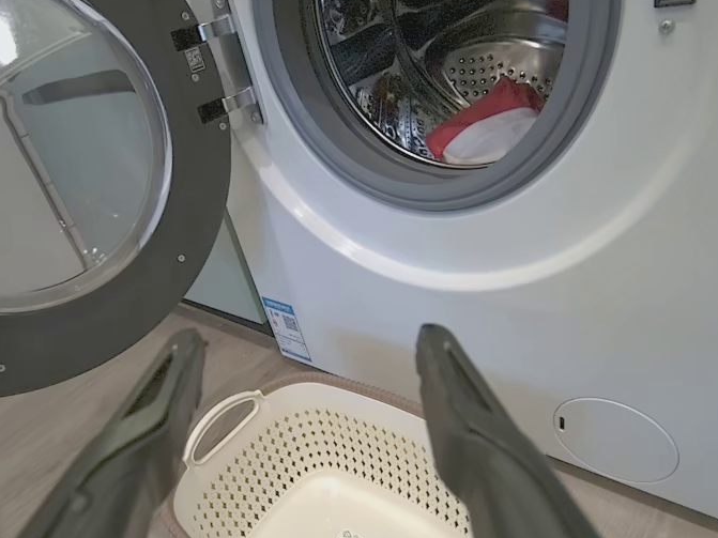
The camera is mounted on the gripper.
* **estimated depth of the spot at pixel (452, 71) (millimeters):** 743
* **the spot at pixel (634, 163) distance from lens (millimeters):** 386
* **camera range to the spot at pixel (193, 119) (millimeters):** 515
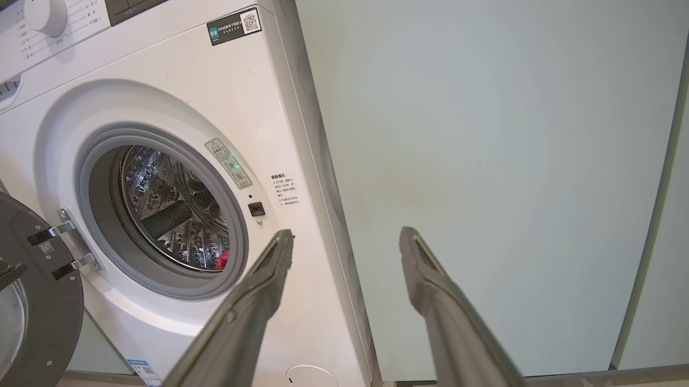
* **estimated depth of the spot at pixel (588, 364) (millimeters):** 439
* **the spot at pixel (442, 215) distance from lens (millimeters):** 363
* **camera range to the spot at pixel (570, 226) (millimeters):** 349
